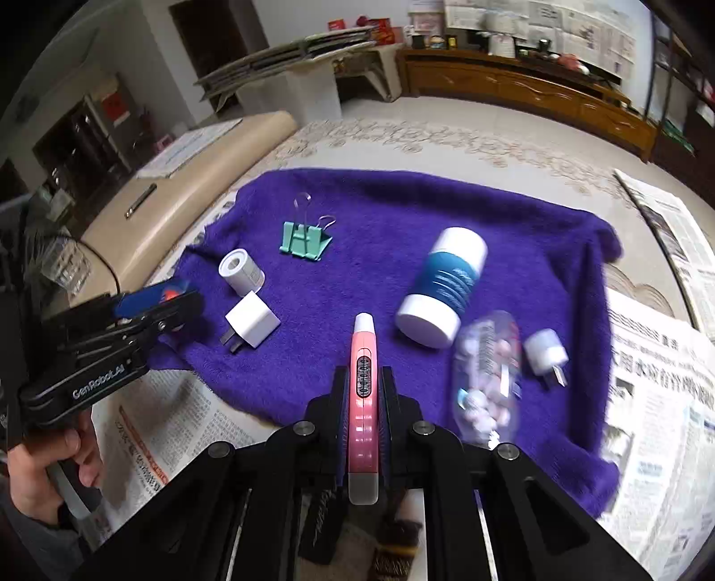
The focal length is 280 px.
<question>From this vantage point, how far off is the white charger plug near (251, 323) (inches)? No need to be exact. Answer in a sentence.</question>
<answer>I'd estimate 7 inches.</answer>
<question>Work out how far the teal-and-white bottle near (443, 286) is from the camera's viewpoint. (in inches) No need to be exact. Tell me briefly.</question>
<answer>Roughly 6 inches.</answer>
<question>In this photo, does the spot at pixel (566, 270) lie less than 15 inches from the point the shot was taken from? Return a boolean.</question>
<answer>true</answer>
